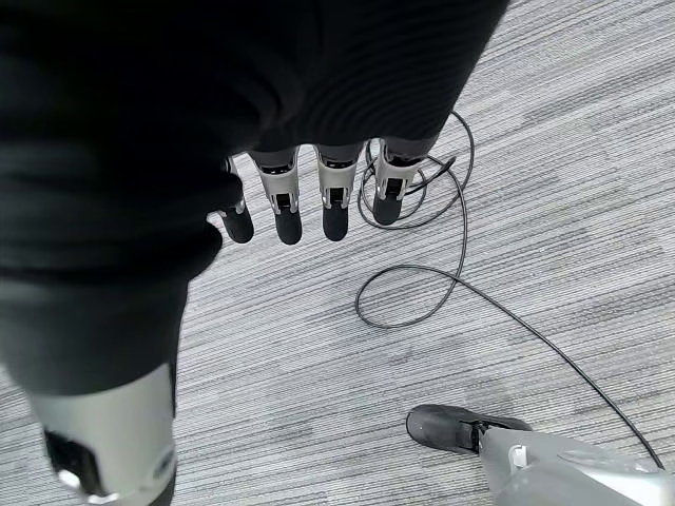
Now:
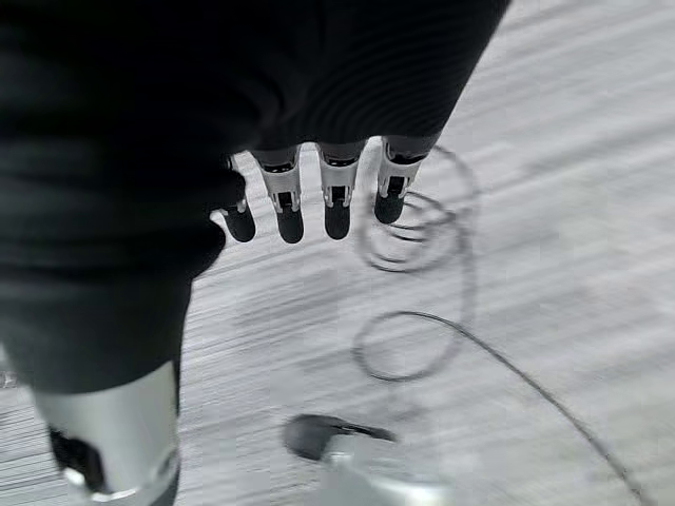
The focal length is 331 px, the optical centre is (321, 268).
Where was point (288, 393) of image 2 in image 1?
[297, 340]
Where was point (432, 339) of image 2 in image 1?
[428, 289]
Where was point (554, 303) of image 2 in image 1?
[550, 248]
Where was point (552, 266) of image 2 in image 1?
[549, 212]
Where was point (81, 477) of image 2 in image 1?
on the gripper
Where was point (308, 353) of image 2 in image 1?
[315, 304]
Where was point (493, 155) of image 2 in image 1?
[492, 104]
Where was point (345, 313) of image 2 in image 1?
[347, 267]
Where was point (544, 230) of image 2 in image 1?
[543, 176]
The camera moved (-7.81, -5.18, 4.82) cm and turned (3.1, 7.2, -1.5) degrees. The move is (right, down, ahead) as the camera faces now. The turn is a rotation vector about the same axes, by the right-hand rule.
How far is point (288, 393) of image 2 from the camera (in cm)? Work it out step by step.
Same point in image 1: (297, 340)
Lens distortion: small
Without the rotation = (297, 340) rotated by (-3.1, -7.2, 1.5) degrees = (252, 359)
Shift in x = 252 - 288 = -36 px
Pixels from centre = 252 - 321 = -69 px
Depth = (focal length * move right - pixels from centre * move ahead) / shift = (331 * (-7.81) - (-69) * 4.82) / (-36) = (-2585.11 - (-332.58)) / (-36) = -2252.53 / (-36) = 62.6 cm
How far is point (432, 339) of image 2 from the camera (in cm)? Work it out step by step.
Same point in image 1: (428, 289)
Lens distortion: small
Without the rotation = (428, 289) rotated by (-3.1, -7.2, 1.5) degrees = (383, 308)
Shift in x = 383 - 432 = -49 px
Pixels from centre = 383 - 321 = 62 px
Depth = (focal length * move right - pixels from centre * move ahead) / shift = (331 * (-7.81) - 62 * 4.82) / (-49) = (-2585.11 - 298.84) / (-49) = -2883.95 / (-49) = 58.9 cm
